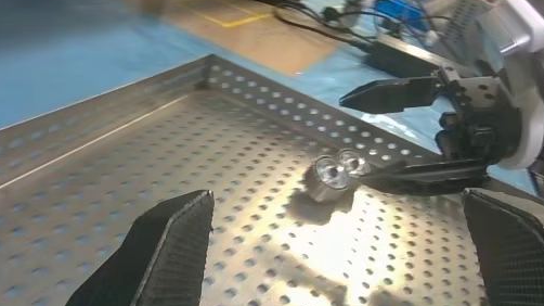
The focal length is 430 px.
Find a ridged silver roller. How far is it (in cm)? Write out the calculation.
Location: (326, 179)
Opposite edges: (310, 196), (340, 165)
Size in pixels = √((340 − 310)² + (196 − 165)²) = 43 px
Actual size ≈ 3.6 cm
Depth = focal length × actual size / size in pixels = 430 × 3.6 / 43 = 36.0 cm
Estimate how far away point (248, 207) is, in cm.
31.1
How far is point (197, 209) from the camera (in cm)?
9.3
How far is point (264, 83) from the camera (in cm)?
44.7
